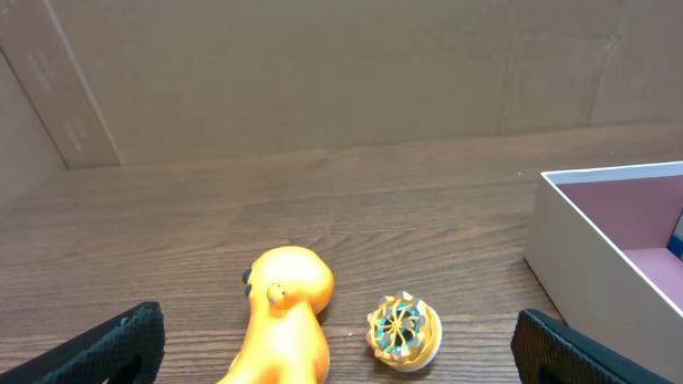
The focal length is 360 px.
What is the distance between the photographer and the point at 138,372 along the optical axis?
84 millimetres

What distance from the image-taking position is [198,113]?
58.8cm

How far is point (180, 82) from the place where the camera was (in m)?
0.563

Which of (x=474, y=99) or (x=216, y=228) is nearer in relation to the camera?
(x=216, y=228)

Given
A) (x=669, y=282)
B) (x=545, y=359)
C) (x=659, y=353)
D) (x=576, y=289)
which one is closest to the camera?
(x=545, y=359)

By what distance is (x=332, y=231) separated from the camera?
0.408 metres

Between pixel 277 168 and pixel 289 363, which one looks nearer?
pixel 289 363

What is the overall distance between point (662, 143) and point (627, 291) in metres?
0.443

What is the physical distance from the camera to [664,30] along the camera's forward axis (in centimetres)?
51.3

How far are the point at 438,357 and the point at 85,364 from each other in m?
0.245

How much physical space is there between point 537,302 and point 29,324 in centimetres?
45.3

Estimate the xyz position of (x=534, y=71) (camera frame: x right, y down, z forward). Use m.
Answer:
(0.294, -0.184, 0.544)

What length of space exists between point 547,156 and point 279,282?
44.7 cm

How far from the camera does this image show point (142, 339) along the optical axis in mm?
85

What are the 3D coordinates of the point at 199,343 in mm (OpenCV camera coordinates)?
(-116, 124, 292)

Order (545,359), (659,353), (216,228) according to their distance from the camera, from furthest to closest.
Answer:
1. (216,228)
2. (659,353)
3. (545,359)

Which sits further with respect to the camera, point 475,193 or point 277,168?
point 277,168

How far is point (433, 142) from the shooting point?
59.5 cm

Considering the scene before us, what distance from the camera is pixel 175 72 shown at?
555mm

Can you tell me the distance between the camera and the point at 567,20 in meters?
0.508

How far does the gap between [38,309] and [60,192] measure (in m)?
0.304

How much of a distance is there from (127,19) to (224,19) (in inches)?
5.61

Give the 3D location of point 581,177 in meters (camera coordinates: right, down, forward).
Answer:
(0.198, -0.012, 0.293)
